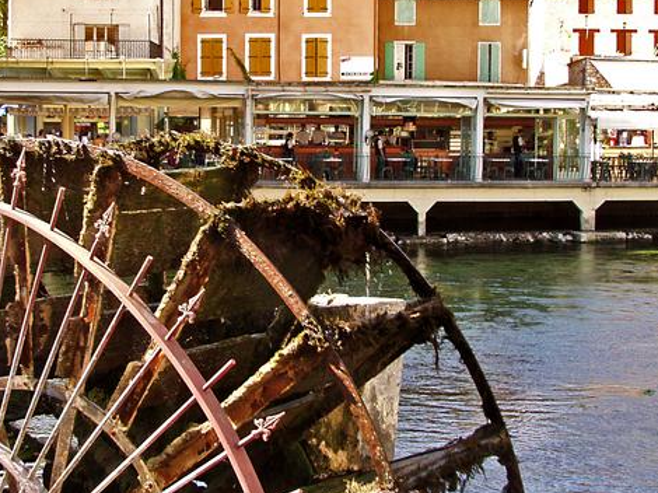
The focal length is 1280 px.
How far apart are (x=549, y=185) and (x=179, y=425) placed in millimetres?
30475

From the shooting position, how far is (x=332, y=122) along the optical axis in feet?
162

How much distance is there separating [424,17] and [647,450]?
41.0 meters

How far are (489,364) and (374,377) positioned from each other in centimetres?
1072

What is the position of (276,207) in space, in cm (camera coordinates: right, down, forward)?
(-35, -26, 853)

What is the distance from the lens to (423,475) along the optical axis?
29.6ft

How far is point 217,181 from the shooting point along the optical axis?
10.4m

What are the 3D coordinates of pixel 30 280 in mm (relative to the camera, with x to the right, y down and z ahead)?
(-2239, 258, 9517)

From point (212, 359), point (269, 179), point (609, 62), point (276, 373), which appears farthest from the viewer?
point (609, 62)

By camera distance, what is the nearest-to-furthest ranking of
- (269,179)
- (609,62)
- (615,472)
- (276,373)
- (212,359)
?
(276,373), (212,359), (615,472), (269,179), (609,62)

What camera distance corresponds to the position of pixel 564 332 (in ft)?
77.1

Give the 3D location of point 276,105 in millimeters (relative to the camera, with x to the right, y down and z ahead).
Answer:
(-1810, -4852, 43941)

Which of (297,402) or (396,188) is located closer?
(297,402)

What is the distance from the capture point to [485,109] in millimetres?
42146

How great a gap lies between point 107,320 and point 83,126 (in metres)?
41.3

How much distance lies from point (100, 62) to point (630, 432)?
3542cm

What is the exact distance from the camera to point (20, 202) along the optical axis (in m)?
9.07

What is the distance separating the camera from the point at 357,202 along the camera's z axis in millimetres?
8995

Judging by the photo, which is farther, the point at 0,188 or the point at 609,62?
the point at 609,62

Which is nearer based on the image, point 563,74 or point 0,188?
point 0,188

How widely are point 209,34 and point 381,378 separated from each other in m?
43.1

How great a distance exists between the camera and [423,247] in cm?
3626

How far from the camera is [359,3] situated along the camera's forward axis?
5258cm
